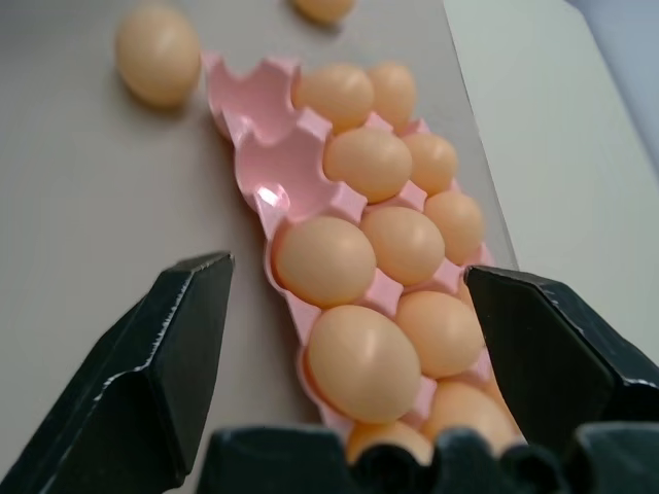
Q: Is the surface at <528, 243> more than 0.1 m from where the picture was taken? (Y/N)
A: Y.
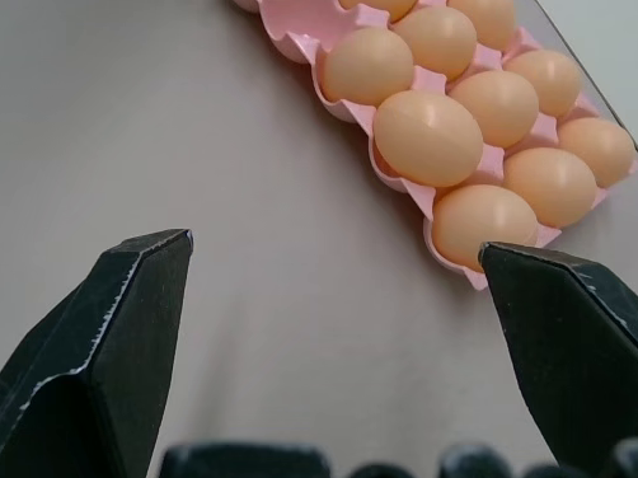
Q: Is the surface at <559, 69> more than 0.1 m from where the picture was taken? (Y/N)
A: Y.
